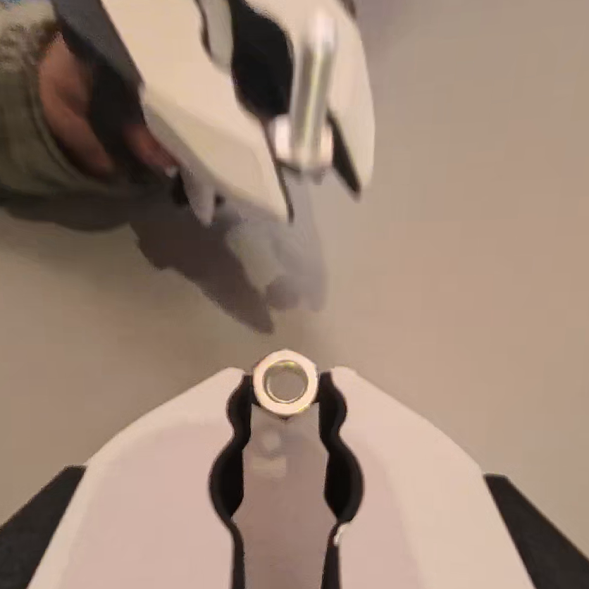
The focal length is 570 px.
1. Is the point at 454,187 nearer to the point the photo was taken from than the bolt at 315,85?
no
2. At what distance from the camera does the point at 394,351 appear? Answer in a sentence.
Relative to the camera, the point at 394,351 sits at a depth of 27.6 cm.
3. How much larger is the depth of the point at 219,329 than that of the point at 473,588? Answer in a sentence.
The point at 219,329 is more remote from the camera than the point at 473,588 by 21.9 cm.
